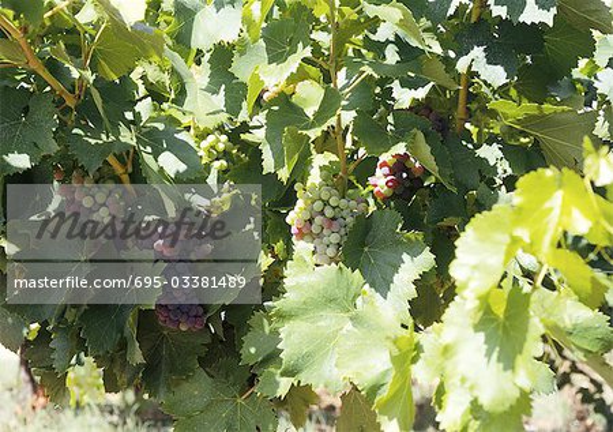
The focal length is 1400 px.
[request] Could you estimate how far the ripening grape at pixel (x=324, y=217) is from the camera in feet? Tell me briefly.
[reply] Roughly 6.2 ft from the viewpoint.
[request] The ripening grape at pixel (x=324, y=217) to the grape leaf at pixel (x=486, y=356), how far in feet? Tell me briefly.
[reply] About 1.8 ft.
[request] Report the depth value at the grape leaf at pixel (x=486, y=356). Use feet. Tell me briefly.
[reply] Around 4.6 ft.
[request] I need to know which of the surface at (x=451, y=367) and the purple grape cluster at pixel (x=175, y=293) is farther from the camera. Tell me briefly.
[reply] The purple grape cluster at pixel (x=175, y=293) sits farther back.
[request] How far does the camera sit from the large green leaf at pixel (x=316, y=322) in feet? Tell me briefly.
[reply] Depth: 6.0 ft.
